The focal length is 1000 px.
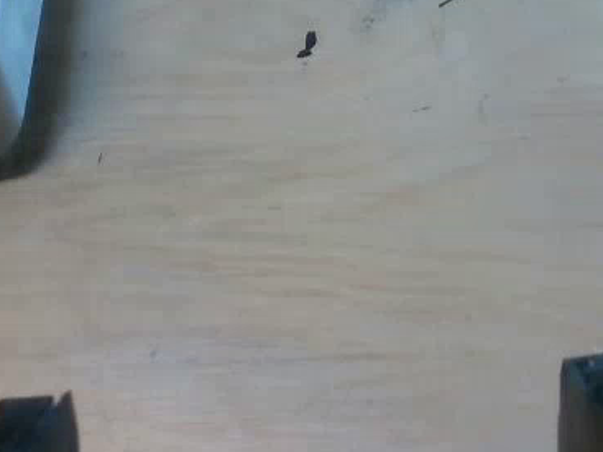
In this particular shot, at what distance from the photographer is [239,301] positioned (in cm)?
31.9

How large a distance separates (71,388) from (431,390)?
0.11m

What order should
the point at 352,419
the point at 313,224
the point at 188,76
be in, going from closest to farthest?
the point at 352,419 → the point at 313,224 → the point at 188,76

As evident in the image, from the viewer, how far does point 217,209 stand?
0.34m

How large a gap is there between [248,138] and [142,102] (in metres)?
0.04

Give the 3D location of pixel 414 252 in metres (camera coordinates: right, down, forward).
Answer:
(0.036, 0.008, 0.321)

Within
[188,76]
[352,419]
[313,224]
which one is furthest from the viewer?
[188,76]

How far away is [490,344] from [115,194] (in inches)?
5.43

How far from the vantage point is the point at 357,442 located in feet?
0.95

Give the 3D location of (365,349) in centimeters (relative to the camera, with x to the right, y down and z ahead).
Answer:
(1.9, 3.7, 30.5)

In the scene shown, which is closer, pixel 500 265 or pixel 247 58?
pixel 500 265

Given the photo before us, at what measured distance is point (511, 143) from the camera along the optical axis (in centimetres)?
33.9

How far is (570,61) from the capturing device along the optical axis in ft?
1.17

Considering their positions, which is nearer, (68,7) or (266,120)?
(266,120)

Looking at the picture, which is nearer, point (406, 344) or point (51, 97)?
point (406, 344)

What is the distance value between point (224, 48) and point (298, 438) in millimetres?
158

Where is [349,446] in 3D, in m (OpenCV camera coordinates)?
(0.014, 0.063, 0.289)

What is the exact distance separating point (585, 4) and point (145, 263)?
18.6cm

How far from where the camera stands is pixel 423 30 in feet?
1.22

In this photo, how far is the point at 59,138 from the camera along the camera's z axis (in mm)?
365

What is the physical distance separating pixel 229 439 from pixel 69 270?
83mm

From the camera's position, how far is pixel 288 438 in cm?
29.2

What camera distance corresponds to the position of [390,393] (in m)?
0.30
